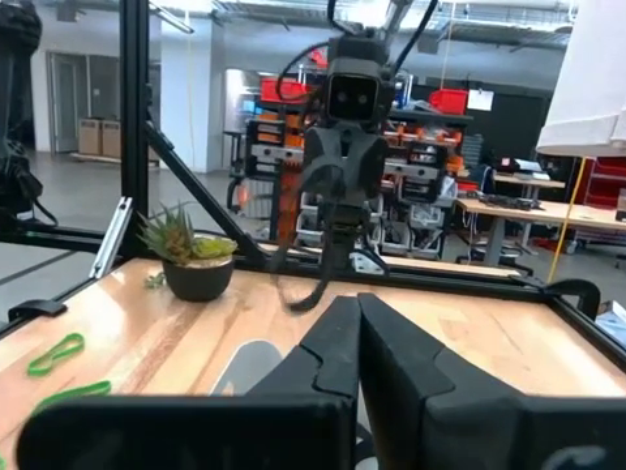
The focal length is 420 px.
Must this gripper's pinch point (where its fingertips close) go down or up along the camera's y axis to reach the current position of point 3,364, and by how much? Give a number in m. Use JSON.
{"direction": "down", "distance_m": 0.107}

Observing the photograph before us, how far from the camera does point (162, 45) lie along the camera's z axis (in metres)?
4.760

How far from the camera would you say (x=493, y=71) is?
14.534ft

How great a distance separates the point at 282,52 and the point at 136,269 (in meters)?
4.567

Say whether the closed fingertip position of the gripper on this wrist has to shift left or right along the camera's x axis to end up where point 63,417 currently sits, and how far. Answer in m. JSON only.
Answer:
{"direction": "left", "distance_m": 0.031}

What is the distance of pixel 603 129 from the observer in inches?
8.45

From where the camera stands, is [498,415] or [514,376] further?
[514,376]

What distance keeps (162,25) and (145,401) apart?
18.091ft

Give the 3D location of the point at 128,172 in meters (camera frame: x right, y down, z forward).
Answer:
(-0.308, -0.103, 0.701)

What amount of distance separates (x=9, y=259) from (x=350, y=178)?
3.331 metres

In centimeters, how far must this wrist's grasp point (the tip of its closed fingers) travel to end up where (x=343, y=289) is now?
58.3

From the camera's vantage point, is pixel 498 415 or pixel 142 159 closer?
pixel 498 415

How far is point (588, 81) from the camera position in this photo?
0.239 m

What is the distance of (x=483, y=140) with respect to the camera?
144.25 inches

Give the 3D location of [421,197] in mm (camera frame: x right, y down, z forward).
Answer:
(568, -194, 2198)

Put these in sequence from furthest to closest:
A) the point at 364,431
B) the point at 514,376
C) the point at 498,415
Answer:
the point at 514,376, the point at 364,431, the point at 498,415

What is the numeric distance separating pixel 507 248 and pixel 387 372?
383.6cm

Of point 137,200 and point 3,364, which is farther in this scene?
point 137,200

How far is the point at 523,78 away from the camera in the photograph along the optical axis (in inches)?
173.69

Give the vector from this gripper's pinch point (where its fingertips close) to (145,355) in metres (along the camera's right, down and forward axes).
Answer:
(-0.189, 0.109, 0.338)

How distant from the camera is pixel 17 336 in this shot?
0.459 m

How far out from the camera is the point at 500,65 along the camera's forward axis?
442.2 cm

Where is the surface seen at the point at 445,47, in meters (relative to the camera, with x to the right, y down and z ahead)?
(1.406, -1.987, 4.460)

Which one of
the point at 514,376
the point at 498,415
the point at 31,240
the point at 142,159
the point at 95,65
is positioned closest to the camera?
the point at 498,415

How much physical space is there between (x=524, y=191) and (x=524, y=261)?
60.3cm

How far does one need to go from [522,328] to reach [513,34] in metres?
4.739

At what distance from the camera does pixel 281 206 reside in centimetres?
255.2
